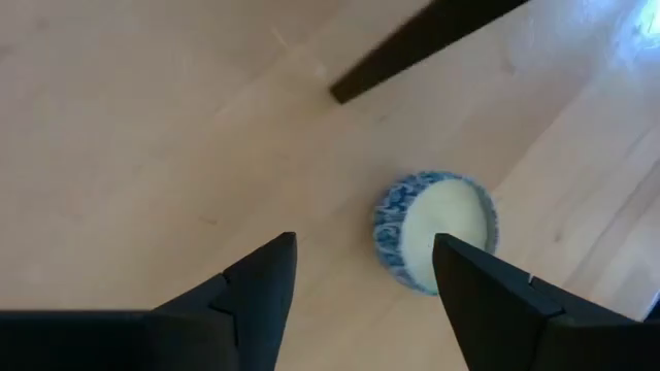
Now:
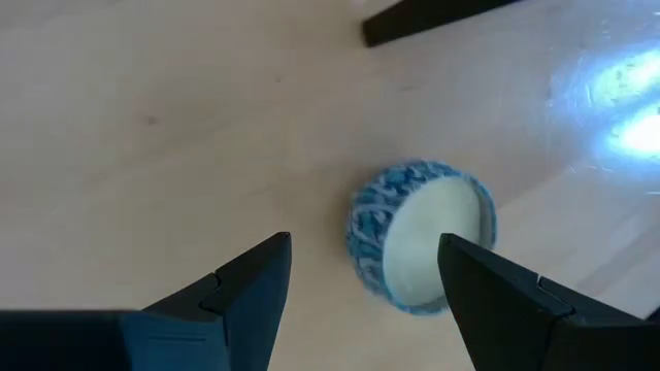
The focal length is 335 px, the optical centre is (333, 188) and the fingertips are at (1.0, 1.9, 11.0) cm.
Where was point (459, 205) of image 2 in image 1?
[455, 201]
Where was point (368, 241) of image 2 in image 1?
[390, 253]
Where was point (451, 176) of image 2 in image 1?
[437, 182]
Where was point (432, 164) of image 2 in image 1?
[420, 176]
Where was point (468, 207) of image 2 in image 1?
[465, 199]
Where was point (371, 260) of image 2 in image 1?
[398, 266]
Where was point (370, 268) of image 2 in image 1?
[399, 272]
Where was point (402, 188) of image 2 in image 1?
[401, 204]
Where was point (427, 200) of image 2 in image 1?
[425, 207]
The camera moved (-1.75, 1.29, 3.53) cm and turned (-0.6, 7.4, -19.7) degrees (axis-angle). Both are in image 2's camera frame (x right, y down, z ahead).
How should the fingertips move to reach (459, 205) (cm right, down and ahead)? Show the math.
Match in image 1: (455, 201)
Lens distortion: small
With the camera's turn undone = (455, 201) rotated by (0.6, -7.4, 19.7) degrees = (398, 229)
Disparity in x = 398 − 459 = -61 px
Pixels from centre = 398 − 333 = 65 px
Depth = (focal length × move right − pixels from centre × move ahead) ÷ disparity = (335 × (-1.75) − 65 × 3.53) ÷ (-61) = (-586.25 − 229.45) ÷ (-61) = -815.7 ÷ (-61) = 13.4 cm
Right of the camera = (x − centre x) × depth ÷ focal length = (459 − 333) × 13.4 ÷ 335 = 5.0 cm
Down from the camera = (y − centre y) × depth ÷ focal length = (205 − 188) × 13.4 ÷ 335 = 0.7 cm
Offset = (right, down, depth) − fingertips = (5.0, 0.7, 13.4) − (1.0, 1.9, 11.0) = (4.0, -1.2, 2.4) cm
Would the fingertips close on that exact spot? no
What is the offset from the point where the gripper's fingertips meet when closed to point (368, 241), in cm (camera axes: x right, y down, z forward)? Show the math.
Match in image 1: (390, 253)
Lens distortion: small
With the camera's turn undone = (390, 253) rotated by (0.6, -7.4, 19.7) degrees = (323, 257)
Disparity in x = 323 − 368 = -45 px
Pixels from centre = 323 − 333 = -10 px
Depth = (focal length × move right − pixels from centre × move ahead) ÷ disparity = (335 × (-1.75) − (-10) × 3.53) ÷ (-45) = (-586.25 − (-35.3)) ÷ (-45) = -550.95 ÷ (-45) = 12.2 cm
Right of the camera = (x − centre x) × depth ÷ focal length = (368 − 333) × 12.2 ÷ 335 = 1.3 cm
Down from the camera = (y − centre y) × depth ÷ focal length = (241 − 188) × 12.2 ÷ 335 = 1.9 cm
Offset = (right, down, depth) − fingertips = (1.3, 1.9, 12.2) − (1.0, 1.9, 11.0) = (0.3, 0.0, 1.2) cm
Would the fingertips close on that exact spot? maybe
